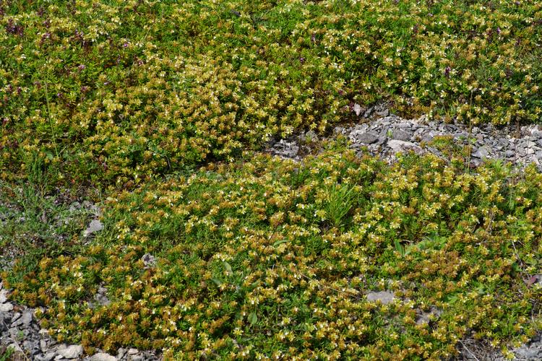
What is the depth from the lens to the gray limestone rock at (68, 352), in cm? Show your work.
Opposite edges: (57, 352), (82, 350)
Physical size parallel to the image plane: about 27.7 cm
Apparent size = sqrt((82 - 57)^2 + (352 - 350)^2) = 25 px
Focal length: about 510 px
Distance = focal length * physical size / apparent size = 510 * 27.7 / 25 = 565.1 cm
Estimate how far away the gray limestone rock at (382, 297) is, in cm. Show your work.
Opposite edges: (366, 298), (395, 297)
Physical size parallel to the image plane: about 35.3 cm
Apparent size = sqrt((395 - 366)^2 + (298 - 297)^2) = 29 px
Distance = focal length * physical size / apparent size = 510 * 35.3 / 29 = 620.8 cm
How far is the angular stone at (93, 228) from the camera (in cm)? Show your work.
Opposite edges: (83, 234), (103, 225)
Physical size parallel to the image plane: about 28.8 cm
Apparent size = sqrt((103 - 83)^2 + (234 - 225)^2) = 22 px
Distance = focal length * physical size / apparent size = 510 * 28.8 / 22 = 667.6 cm
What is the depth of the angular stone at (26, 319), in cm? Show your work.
Opposite edges: (27, 311), (27, 326)
Physical size parallel to the image plane: about 16.7 cm
Apparent size = 326 - 311 = 15 px
Distance = focal length * physical size / apparent size = 510 * 16.7 / 15 = 567.8 cm
